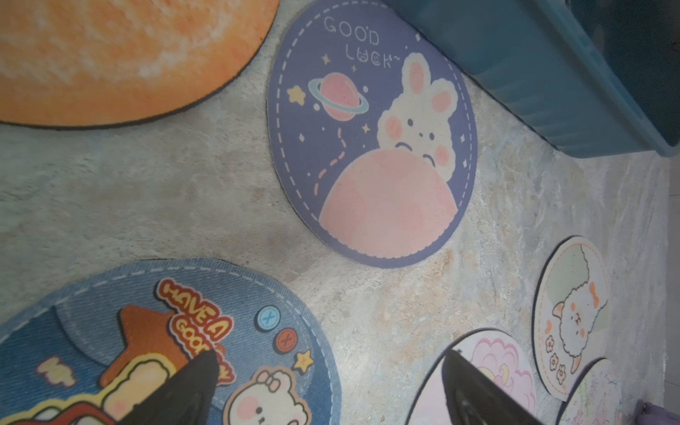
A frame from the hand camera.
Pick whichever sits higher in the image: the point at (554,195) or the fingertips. the point at (554,195)
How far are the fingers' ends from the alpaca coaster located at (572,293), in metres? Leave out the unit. 0.334
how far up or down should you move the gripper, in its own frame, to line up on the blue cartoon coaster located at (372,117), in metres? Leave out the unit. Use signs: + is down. -0.072
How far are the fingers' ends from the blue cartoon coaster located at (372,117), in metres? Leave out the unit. 0.135
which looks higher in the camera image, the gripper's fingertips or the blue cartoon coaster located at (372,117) the blue cartoon coaster located at (372,117)
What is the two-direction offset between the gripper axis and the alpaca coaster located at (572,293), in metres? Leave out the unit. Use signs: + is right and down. (0.279, 0.109)
